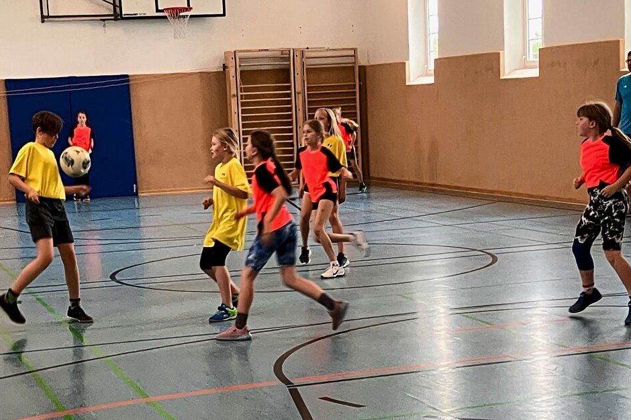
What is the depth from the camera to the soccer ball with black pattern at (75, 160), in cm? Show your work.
Edge pixels: (59, 162), (91, 162)
Actual size parallel to the image plane ≈ 28.4 cm
Size in the image = 91 - 59 = 32 px
Focal length ≈ 970 px
Distance from the camera = focal length * actual size / size in the image = 970 * 28.4 / 32 = 860.9 cm
